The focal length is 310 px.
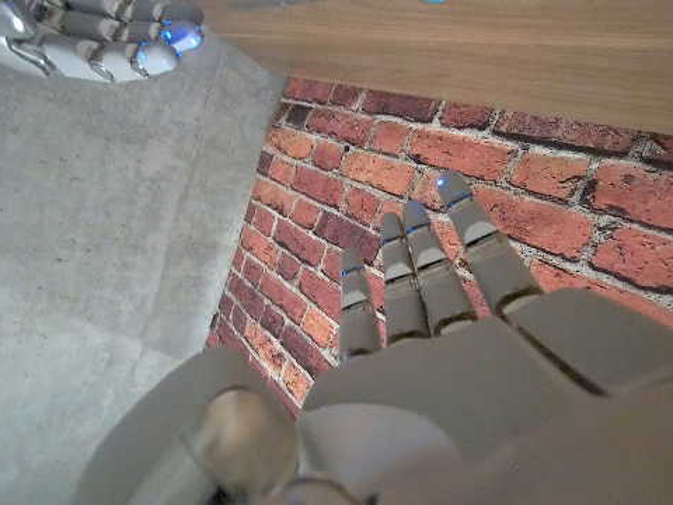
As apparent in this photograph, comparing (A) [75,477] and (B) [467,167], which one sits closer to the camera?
(B) [467,167]

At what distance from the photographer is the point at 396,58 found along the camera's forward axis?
0.505 m

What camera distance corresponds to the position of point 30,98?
61.8 cm

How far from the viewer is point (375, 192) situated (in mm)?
660

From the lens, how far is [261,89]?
3.014ft

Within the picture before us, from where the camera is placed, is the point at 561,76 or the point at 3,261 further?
the point at 3,261

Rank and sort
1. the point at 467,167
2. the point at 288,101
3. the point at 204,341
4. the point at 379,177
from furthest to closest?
the point at 204,341
the point at 288,101
the point at 379,177
the point at 467,167

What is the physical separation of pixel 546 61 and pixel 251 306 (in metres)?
0.806

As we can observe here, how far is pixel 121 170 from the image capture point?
29.79 inches

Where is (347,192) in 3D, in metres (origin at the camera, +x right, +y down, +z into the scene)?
(0.025, -0.124, 0.710)

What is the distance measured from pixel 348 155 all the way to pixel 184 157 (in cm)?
44.8

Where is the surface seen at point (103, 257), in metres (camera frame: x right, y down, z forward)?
(-0.581, 0.012, 0.793)

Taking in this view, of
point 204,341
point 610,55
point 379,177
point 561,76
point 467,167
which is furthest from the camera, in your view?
point 204,341

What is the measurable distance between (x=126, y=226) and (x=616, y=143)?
0.991 metres

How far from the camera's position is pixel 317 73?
0.753m

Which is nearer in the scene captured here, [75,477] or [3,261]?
[3,261]

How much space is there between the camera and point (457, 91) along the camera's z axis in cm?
52.5

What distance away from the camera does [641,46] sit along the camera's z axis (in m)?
0.279

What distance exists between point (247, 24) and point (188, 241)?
549mm

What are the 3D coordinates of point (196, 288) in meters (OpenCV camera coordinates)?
(-0.444, 0.106, 1.005)

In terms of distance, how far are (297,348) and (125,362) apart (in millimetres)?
563

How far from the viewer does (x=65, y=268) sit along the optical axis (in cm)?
74.9

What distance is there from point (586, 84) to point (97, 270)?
39.89 inches
